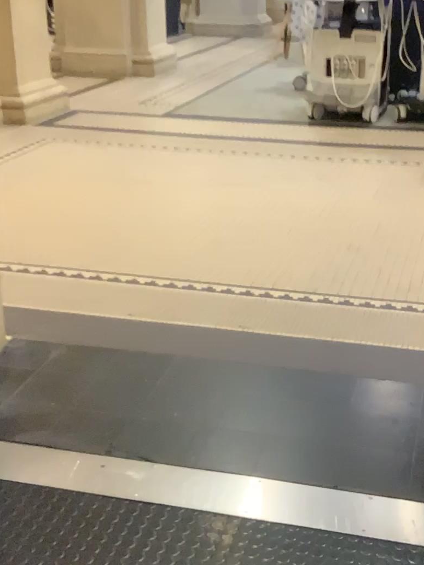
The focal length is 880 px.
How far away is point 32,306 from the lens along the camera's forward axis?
334 centimetres

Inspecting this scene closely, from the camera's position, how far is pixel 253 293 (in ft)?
11.2

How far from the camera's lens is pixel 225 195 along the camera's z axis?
471 centimetres

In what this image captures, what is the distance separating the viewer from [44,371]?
285 cm

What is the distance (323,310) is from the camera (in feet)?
10.7

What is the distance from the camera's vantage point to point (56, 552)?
2.03 meters

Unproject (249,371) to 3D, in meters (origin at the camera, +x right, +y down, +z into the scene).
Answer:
(0.12, 0.29, 2.84)

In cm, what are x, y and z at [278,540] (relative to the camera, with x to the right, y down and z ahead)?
(15, 59, 203)

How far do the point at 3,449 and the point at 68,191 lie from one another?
104 inches

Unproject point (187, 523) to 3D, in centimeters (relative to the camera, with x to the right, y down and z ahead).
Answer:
(-6, 57, 209)

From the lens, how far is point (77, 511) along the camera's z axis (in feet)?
7.08

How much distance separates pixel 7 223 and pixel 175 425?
6.97 feet

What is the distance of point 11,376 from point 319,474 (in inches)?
42.3

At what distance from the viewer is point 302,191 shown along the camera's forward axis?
478cm

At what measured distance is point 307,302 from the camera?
10.9ft
